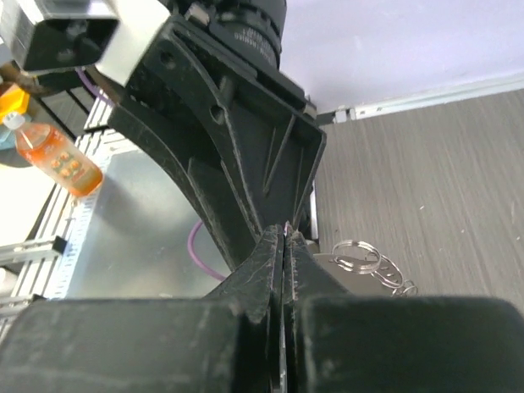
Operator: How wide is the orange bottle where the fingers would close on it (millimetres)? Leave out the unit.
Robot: 76
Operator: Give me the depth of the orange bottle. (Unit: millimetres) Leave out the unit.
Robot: 670
